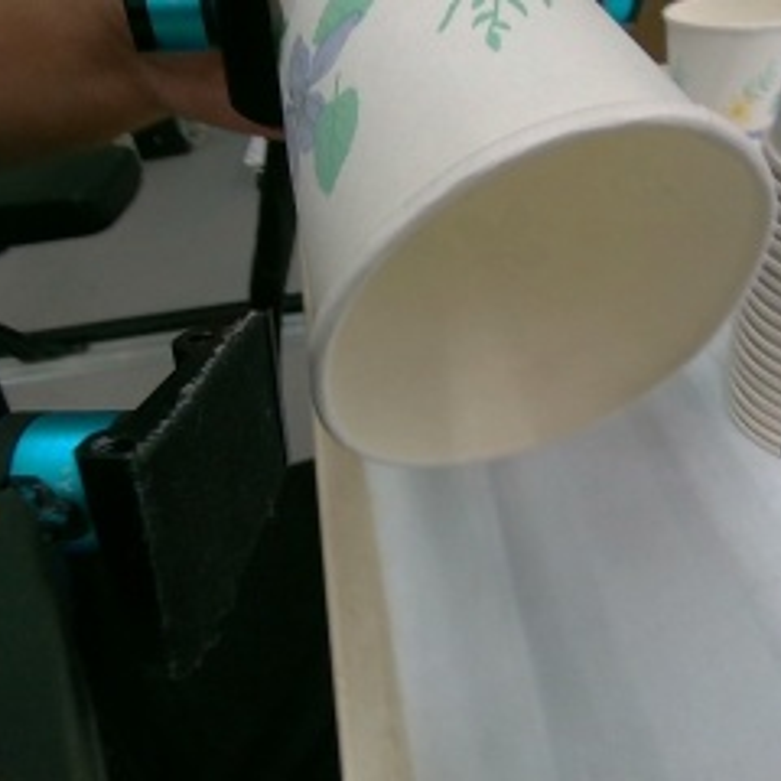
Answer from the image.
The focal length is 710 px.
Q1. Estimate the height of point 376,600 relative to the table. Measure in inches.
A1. 0.0

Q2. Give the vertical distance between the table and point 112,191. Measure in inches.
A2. 1.3

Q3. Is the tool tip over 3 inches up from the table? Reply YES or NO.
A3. YES.

